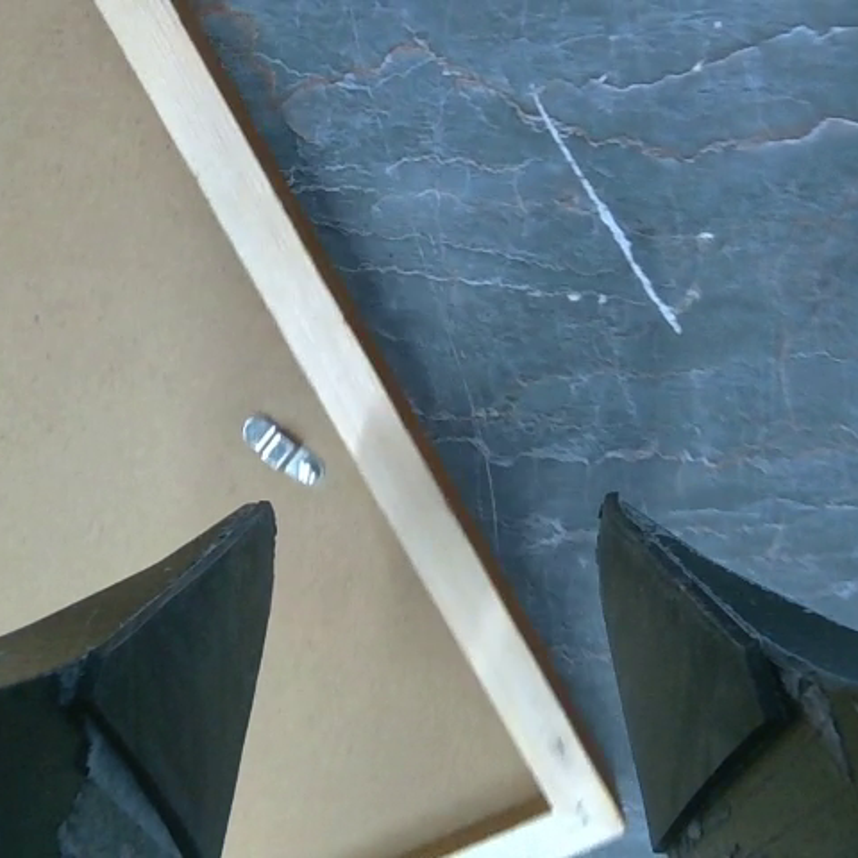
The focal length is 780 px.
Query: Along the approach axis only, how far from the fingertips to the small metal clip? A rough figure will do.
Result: 0.04 metres
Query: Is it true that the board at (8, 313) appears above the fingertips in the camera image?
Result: yes
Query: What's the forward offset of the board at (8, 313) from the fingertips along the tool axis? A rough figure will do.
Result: 0.07 metres
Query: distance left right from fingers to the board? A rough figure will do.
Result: left by 0.11 metres
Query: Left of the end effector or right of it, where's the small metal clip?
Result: left
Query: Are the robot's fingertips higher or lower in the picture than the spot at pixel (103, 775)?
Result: higher
